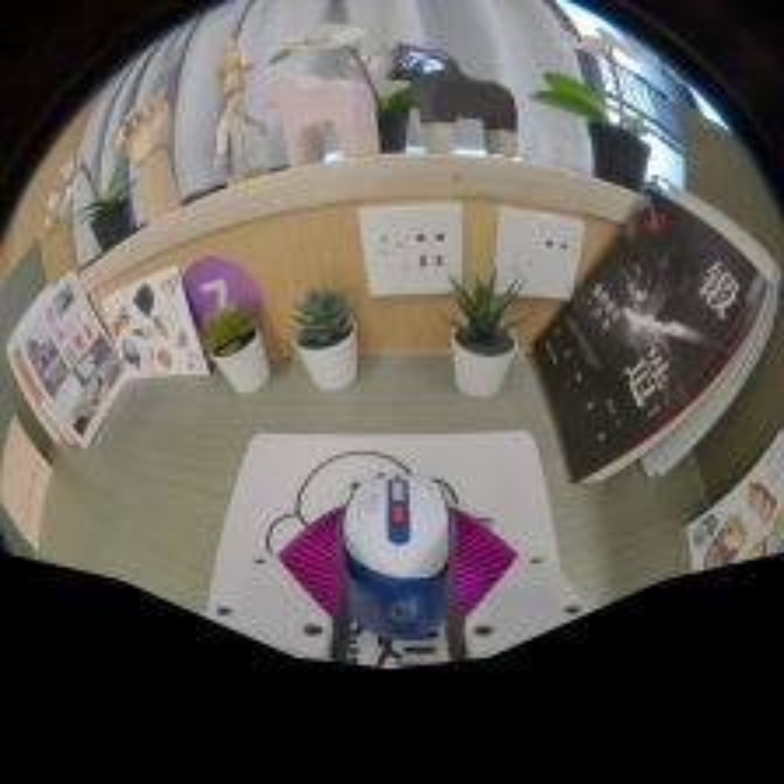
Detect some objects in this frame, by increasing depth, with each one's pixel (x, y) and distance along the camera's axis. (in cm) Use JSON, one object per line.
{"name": "white power outlet", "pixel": [544, 250], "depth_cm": 23.7}
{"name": "white mat", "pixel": [285, 481], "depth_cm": 23.7}
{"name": "white power outlet", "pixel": [407, 250], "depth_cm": 25.0}
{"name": "potted succulent", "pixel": [484, 344], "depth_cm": 26.4}
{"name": "potted succulent", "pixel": [323, 334], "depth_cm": 26.8}
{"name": "potted succulent", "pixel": [232, 334], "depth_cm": 27.2}
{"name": "purple round sticker", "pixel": [211, 281], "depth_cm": 28.0}
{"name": "sticker sheet", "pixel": [152, 327], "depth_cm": 30.9}

